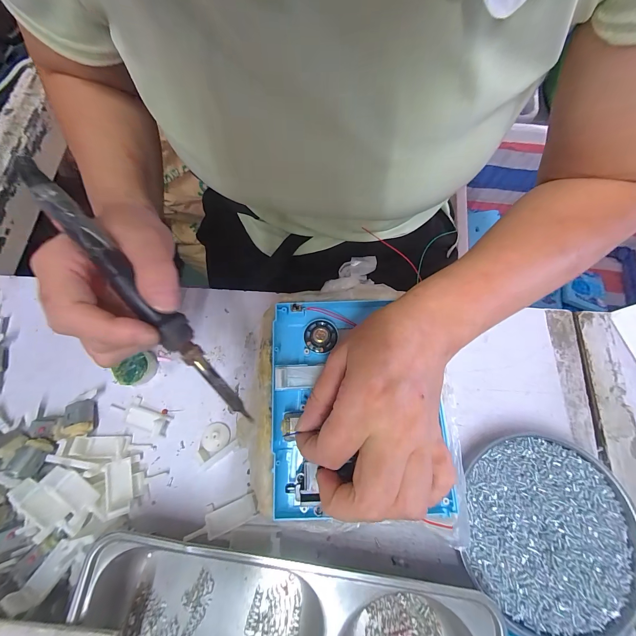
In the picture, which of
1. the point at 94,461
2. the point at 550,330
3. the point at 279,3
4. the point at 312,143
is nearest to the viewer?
the point at 279,3

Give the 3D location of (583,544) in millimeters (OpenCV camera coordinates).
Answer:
(203, 173, 219)

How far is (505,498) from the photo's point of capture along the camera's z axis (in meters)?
0.231

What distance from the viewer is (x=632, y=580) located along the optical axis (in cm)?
20.7

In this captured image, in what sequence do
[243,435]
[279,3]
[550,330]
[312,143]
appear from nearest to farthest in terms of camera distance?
[279,3] < [312,143] < [243,435] < [550,330]

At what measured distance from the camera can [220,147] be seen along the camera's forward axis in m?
0.204

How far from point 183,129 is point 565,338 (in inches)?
15.07

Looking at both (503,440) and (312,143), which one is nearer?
(312,143)

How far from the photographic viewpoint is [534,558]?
0.715 feet

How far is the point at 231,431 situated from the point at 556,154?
349mm

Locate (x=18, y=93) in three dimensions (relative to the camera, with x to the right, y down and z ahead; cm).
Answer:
(-37.5, -28.1, 35.8)

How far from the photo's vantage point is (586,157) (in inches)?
8.03

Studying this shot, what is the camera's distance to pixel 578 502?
22.6 centimetres

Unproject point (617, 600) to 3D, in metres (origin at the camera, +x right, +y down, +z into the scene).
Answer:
(0.213, 0.202, 0.204)

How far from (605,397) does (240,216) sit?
0.420m

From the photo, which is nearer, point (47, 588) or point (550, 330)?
point (47, 588)

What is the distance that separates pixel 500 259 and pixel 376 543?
0.790 feet

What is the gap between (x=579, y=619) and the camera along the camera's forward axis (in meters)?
0.202

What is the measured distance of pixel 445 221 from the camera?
15.35 inches

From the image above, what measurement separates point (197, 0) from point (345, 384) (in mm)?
211

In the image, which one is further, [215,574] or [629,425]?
[629,425]

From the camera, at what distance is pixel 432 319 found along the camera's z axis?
18.7 centimetres

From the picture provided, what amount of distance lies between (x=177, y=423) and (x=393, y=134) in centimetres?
28.5
